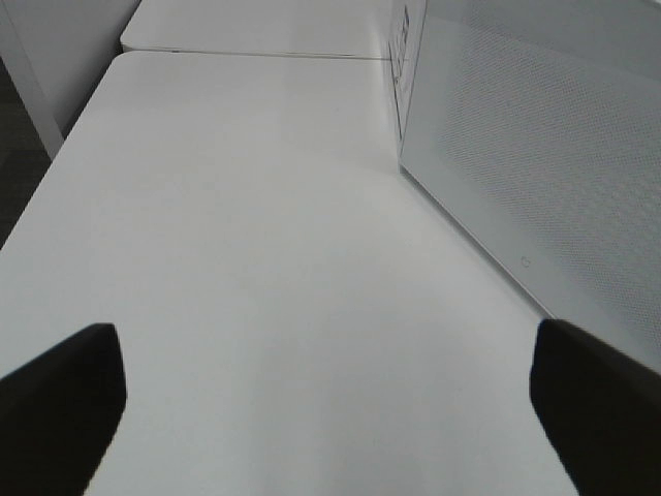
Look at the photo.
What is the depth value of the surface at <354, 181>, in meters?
0.495 meters, roughly.
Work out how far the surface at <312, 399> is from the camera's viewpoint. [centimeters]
The surface at <312, 399> sits about 34.3 centimeters away.
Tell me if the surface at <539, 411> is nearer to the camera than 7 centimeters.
no
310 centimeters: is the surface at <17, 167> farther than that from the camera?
no
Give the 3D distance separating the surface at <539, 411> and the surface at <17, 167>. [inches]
Looks like 75.3 inches.
